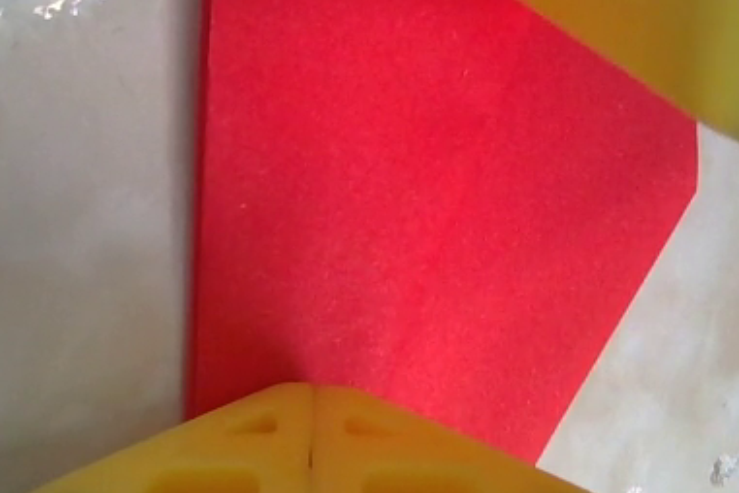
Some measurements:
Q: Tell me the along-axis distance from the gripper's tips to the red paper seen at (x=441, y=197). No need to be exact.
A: 0.02 metres
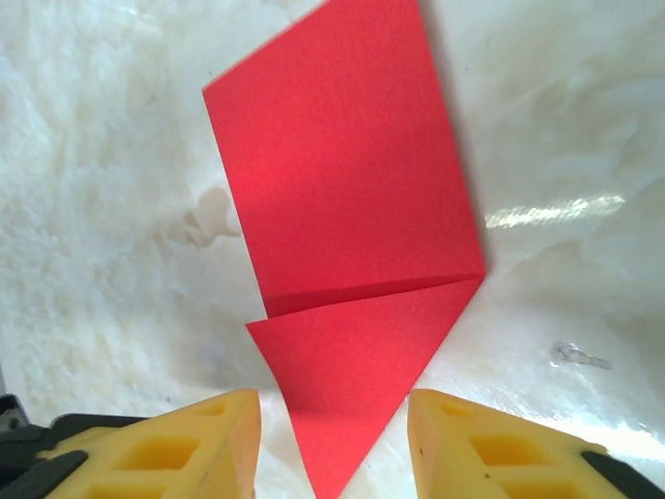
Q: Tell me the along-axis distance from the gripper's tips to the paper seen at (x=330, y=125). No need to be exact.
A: 0.08 metres
